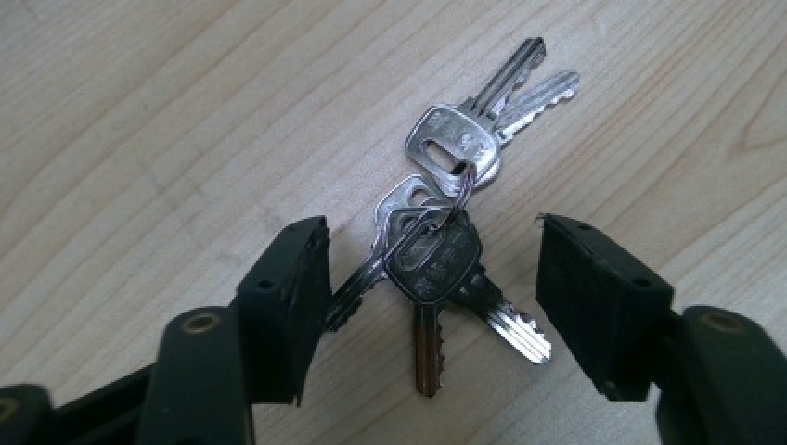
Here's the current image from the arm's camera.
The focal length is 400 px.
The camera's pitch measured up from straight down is 5°.
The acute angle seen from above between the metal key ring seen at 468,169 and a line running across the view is 68°.
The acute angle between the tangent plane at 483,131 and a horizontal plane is 3°.
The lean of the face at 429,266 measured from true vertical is 85°.
